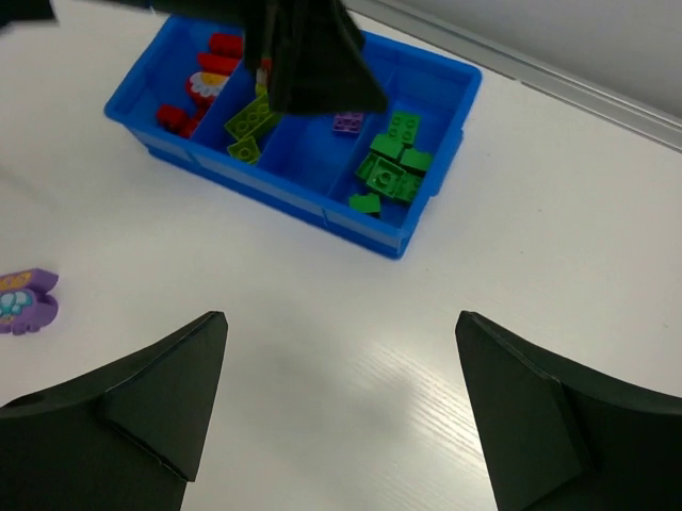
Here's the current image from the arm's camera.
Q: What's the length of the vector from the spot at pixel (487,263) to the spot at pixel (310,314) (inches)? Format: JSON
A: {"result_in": 7.6}
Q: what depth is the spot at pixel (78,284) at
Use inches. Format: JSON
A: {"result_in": 18.4}
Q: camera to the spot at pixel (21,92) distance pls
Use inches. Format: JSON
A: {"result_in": 21.9}
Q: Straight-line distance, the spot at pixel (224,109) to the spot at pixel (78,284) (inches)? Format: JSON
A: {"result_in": 10.1}
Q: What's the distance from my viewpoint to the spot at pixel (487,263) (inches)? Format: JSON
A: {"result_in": 17.3}
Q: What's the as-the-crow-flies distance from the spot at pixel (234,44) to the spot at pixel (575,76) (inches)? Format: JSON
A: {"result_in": 16.5}
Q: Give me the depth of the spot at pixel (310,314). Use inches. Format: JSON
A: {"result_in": 17.2}
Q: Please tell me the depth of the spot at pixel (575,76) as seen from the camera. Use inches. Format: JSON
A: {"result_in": 20.2}
